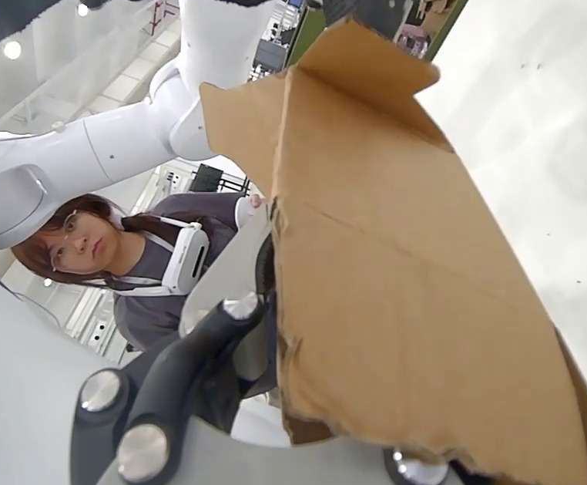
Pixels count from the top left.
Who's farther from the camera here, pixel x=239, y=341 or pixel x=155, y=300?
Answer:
pixel x=155, y=300
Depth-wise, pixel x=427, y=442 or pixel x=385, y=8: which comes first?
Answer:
pixel x=427, y=442
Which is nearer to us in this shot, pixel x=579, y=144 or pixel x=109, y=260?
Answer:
pixel x=579, y=144
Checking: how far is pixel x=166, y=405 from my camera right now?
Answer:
6.7 centimeters
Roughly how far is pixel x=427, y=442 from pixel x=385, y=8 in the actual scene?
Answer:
11.0 centimeters
